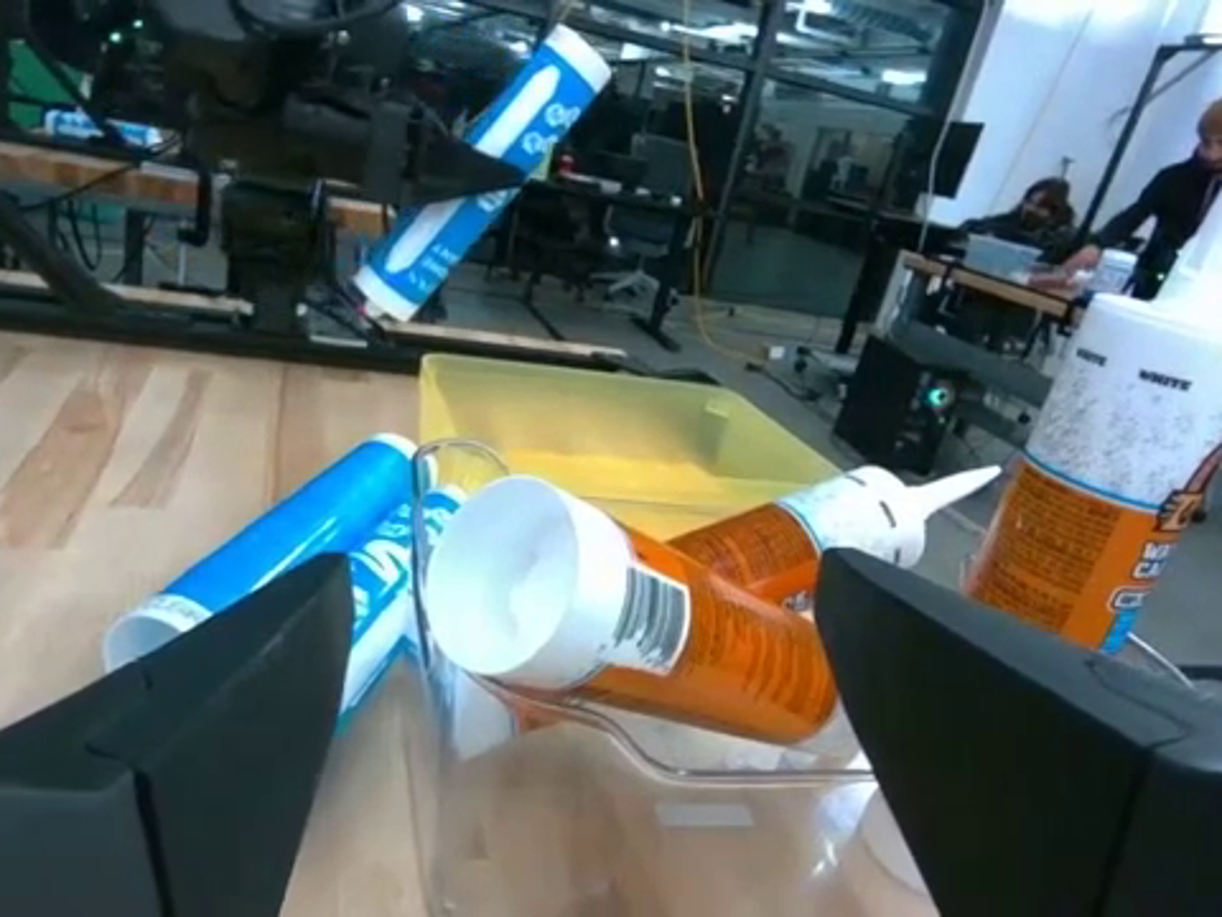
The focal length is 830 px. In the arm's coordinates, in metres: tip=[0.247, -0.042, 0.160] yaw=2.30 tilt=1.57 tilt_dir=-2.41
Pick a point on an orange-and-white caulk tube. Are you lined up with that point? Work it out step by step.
Orange-and-white caulk tube: pixel (576, 610)
Spot straight below the gripper: below the picture
Error right in the picture ≈ 0.008 m
Error up in the picture ≈ 0.065 m
Picture right, in the arm's axes = (cos(yaw), sin(yaw)) = (cos(2.30), sin(2.30)) = (-0.666, 0.746)
Picture up, in the arm's axes = (-sin(yaw), cos(yaw)) = (-0.746, -0.666)
Move = error right * picture right + error up * picture up = 0.008 * (-0.666, 0.746) + 0.065 * (-0.746, -0.666) = (-0.054, -0.037) m
Goal = tip + move = (0.247, -0.042) + (-0.054, -0.037) = (0.193, -0.079) m
Distance to move = sqrt((-0.054)^2 + (-0.037)^2) = 0.065 m
Lined up (within 0.02 m)? 0.065 >= 0.02, so no
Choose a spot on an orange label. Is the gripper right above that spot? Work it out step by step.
Orange label: pixel (747, 686)
Spot straight below the gripper: below the picture
Error right in the picture ≈ 0.063 m
Error up in the picture ≈ 0.094 m
Picture right, in the arm's axes = (cos(yaw), sin(yaw)) = (cos(2.30), sin(2.30)) = (-0.666, 0.746)
Picture up, in the arm's axes = (-sin(yaw), cos(yaw)) = (-0.746, -0.666)
Move = error right * picture right + error up * picture up = 0.063 * (-0.666, 0.746) + 0.094 * (-0.746, -0.666) = (-0.112, -0.016) m
Goal = tip + move = (0.247, -0.042) + (-0.112, -0.016) = (0.135, -0.058) m
Distance to move = sqrt((-0.112)^2 + (-0.016)^2) = 0.113 m
Lined up (within 0.02 m)? 0.113 >= 0.02, so no
